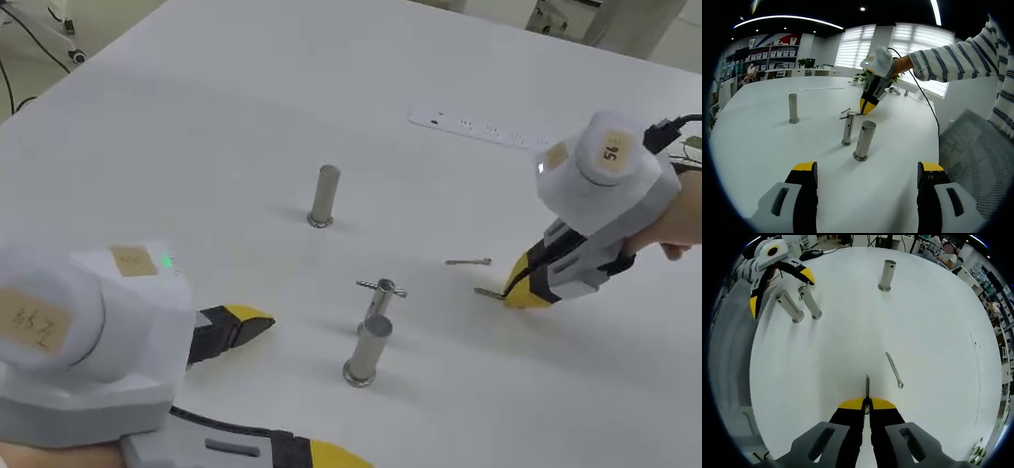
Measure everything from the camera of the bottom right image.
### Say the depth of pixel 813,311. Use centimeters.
13.2cm

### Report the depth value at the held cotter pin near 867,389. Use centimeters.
12.4cm

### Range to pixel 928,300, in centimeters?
17.6cm

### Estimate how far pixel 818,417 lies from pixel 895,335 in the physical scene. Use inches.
6.4in

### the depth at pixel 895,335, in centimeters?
14.7cm

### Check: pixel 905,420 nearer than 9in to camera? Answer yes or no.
Yes

